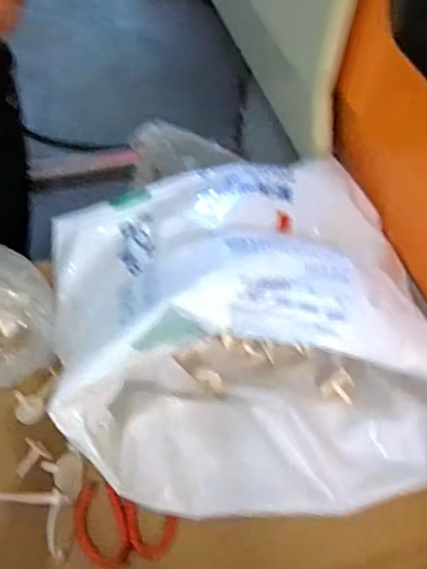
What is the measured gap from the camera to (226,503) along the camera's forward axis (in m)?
0.649

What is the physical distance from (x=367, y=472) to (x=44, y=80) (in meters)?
2.301

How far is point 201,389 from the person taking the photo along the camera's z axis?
2.325ft

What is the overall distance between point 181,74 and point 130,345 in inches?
96.64

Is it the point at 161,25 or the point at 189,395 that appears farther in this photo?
the point at 161,25

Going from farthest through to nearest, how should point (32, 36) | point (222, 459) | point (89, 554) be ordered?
point (32, 36) → point (222, 459) → point (89, 554)

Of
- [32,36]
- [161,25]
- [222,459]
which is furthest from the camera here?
[161,25]

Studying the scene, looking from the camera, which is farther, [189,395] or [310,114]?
[310,114]

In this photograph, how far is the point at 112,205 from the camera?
75.0 cm

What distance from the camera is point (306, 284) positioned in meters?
0.558

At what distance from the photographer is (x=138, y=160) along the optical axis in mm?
1392

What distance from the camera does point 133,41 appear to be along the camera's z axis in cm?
265.6

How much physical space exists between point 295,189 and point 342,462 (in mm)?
324

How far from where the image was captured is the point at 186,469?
2.099 ft

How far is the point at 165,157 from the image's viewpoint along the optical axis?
139.3cm

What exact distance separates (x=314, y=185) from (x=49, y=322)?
367 mm

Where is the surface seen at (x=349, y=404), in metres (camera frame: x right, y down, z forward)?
(0.160, 0.141, 0.722)

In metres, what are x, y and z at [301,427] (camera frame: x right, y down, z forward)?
(0.101, 0.166, 0.710)

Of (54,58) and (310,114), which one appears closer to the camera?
(310,114)

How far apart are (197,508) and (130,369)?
174 millimetres

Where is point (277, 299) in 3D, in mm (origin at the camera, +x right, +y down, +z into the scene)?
(58, 13, 548)

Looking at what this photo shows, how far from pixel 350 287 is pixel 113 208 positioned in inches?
12.94

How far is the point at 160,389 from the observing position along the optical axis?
0.673 meters
